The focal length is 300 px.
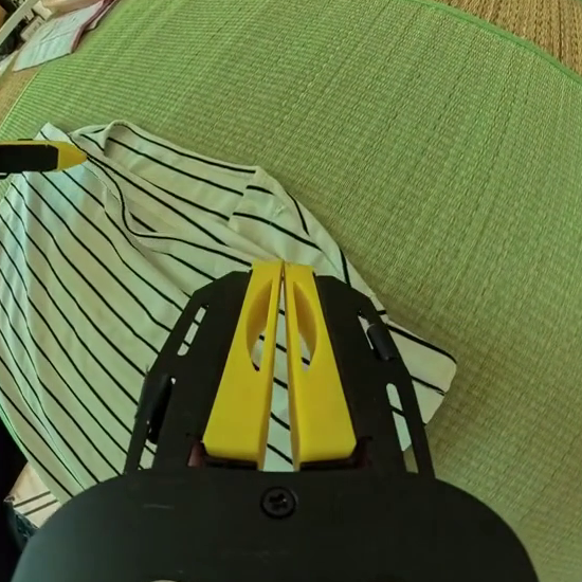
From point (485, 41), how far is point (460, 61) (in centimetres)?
7.4

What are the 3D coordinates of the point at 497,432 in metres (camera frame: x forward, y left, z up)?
(0.230, -0.201, -0.139)

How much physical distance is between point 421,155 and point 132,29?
0.60 m

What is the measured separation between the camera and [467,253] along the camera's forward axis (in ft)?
0.84

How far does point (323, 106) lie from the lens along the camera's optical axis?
0.978 ft

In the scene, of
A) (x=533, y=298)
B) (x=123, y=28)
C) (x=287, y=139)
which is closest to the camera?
(x=533, y=298)

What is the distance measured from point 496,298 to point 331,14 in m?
0.43

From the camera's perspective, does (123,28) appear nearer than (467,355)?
No

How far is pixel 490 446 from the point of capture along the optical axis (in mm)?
230

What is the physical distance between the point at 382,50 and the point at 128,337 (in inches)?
18.33

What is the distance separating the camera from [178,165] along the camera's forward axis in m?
0.32

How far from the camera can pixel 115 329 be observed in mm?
296

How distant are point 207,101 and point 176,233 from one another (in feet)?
0.62

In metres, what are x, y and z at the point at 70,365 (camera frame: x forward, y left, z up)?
(0.296, 0.269, -0.096)

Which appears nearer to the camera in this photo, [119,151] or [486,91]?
[486,91]

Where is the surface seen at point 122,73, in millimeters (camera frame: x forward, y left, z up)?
(373, 292, 374)

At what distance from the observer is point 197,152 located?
0.32 metres

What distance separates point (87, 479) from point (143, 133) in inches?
17.70

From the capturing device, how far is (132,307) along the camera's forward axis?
0.976 feet

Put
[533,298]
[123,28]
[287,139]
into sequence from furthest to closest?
[123,28]
[287,139]
[533,298]

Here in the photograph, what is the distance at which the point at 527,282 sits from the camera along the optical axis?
24.0 cm

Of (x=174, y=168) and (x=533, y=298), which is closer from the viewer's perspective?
(x=533, y=298)

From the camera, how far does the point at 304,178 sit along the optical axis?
0.965ft
